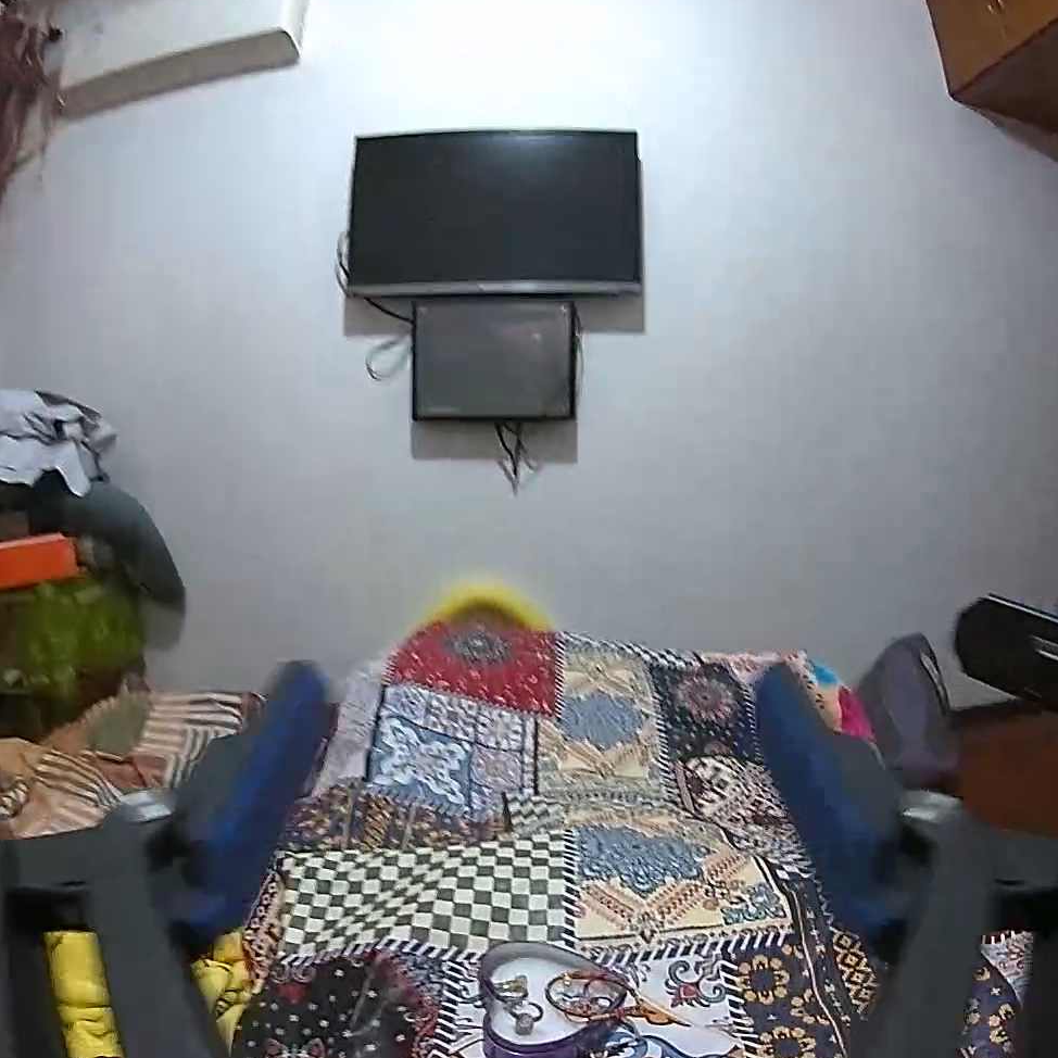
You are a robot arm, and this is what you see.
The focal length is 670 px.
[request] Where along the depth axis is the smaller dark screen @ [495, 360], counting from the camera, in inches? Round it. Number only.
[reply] 62
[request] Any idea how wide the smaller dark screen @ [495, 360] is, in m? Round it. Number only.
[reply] 0.39
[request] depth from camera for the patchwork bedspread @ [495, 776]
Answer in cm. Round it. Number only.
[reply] 79
